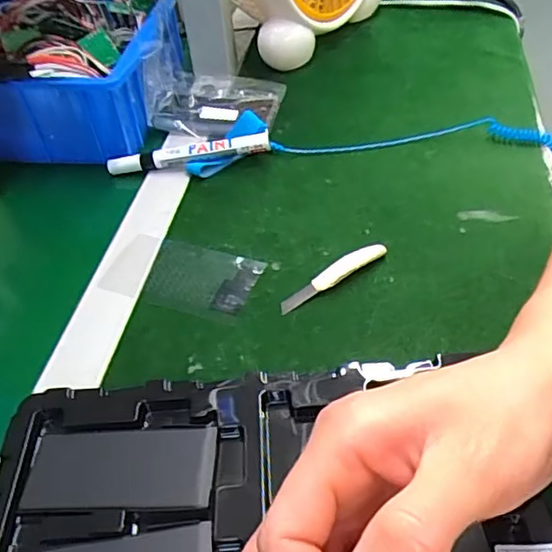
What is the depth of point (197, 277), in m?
0.401
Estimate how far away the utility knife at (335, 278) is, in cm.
38.4
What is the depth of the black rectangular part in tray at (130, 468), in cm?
29.6
